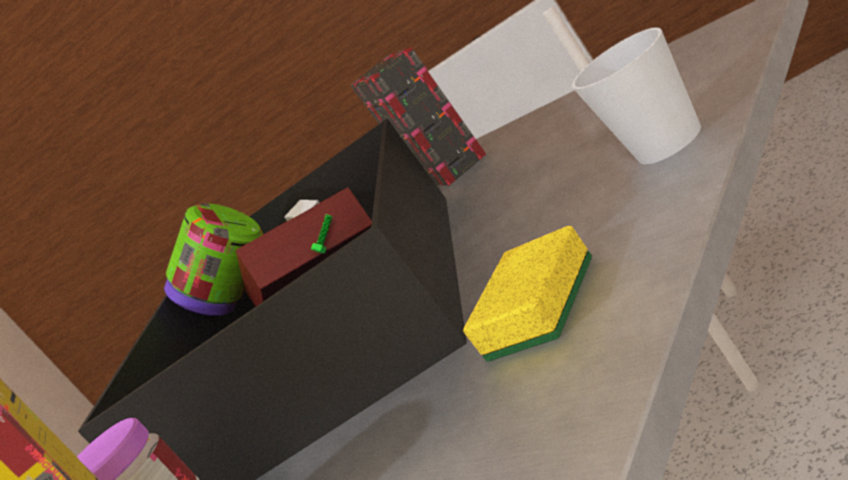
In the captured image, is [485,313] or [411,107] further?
[411,107]

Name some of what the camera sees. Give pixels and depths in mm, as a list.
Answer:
- box (295, 245): 928 mm
- sponge (529, 295): 640 mm

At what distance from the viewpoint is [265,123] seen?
11.372 feet

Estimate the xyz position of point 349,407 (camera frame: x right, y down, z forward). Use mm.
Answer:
(-60, 135, 738)

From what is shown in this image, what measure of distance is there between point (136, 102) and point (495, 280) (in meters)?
3.102

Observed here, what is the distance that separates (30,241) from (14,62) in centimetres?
79.4

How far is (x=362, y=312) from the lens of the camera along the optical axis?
711mm

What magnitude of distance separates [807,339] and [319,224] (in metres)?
1.332

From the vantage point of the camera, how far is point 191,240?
38.04 inches

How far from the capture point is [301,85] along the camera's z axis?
11.057 feet

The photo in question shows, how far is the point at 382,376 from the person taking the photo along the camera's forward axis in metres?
0.729

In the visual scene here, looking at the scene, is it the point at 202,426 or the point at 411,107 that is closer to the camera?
the point at 202,426

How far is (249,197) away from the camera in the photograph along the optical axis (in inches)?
142.71

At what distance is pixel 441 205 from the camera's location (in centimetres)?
103.3

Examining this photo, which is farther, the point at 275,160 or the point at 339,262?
the point at 275,160

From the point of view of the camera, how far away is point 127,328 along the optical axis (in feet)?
13.245

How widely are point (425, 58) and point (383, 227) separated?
261.3 centimetres

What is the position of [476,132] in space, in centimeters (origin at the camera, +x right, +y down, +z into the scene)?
(12.3, -25.1, 213.9)
